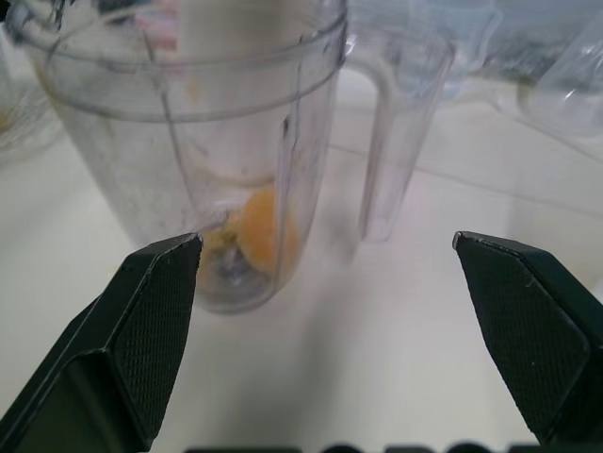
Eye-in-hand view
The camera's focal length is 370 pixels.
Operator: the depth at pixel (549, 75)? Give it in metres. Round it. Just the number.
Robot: 0.42
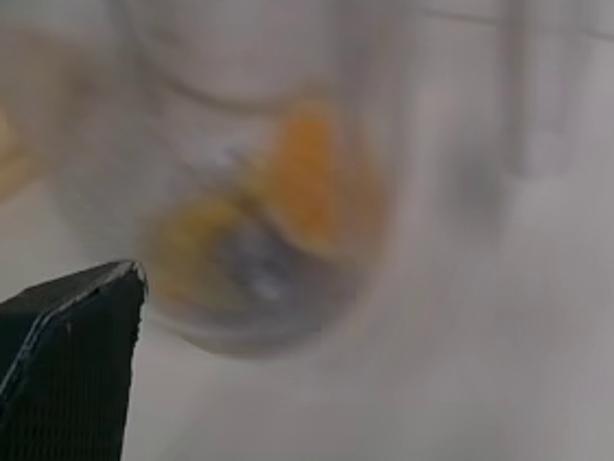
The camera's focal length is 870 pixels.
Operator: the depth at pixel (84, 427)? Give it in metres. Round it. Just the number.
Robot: 0.08
